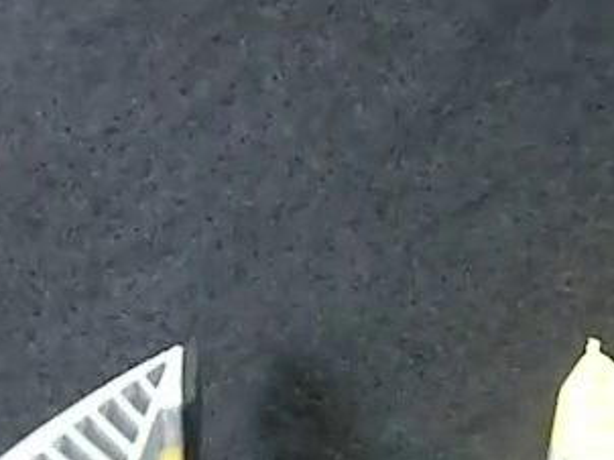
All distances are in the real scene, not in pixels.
As the crow flies, the spot at (27, 249) to the spot at (545, 194) is 3.1 in.
The range from the camera to the spot at (486, 424) is 5.2 in.
The distance from the spot at (409, 328) to the spot at (5, 434) is 2.7 in.
The spot at (206, 404) appears at a camera distance of 5.5 in.
From where the picture was taken, the spot at (409, 328) is about 5.3 in away.
The camera is separated from the spot at (5, 434) by 5.8 in.
Taking depth into account, the spot at (249, 241) and the spot at (206, 404) are 1.0 in apart.
